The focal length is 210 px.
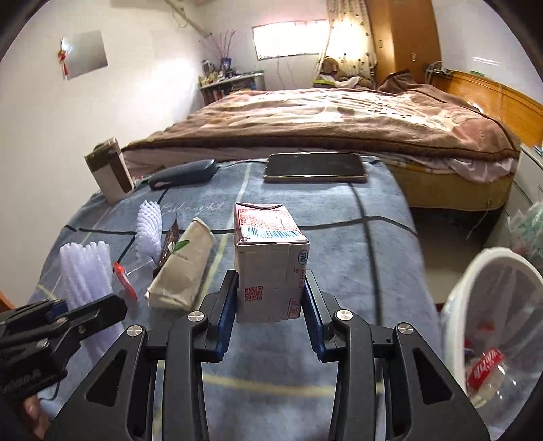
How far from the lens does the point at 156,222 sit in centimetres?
25.7

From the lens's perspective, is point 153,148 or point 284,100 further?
point 284,100

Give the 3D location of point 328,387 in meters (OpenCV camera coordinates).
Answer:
(0.042, 0.110, 0.106)

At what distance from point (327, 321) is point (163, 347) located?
65 mm

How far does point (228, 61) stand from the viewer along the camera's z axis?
6.870 ft

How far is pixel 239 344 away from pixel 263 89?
2.768m

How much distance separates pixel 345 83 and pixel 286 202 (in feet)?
7.616

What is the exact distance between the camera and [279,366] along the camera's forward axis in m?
0.125

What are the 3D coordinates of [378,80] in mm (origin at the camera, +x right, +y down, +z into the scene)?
(1320, -1695, 1745)

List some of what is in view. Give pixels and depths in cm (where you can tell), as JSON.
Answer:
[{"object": "plastic bottle", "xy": [488, 373]}, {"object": "white bin", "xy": [488, 305]}, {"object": "red-and-white drink carton", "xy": [268, 258], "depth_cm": 9.3}, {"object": "beige pouch", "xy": [183, 268], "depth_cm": 16.7}]

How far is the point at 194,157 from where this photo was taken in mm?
663

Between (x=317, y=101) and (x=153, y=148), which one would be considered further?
(x=317, y=101)

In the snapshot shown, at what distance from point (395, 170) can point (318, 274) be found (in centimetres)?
56.7

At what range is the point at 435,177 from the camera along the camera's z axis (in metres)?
0.512

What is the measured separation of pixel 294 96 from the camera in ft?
4.191

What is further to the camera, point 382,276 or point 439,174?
point 439,174

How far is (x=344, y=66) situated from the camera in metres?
1.853

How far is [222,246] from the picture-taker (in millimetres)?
226
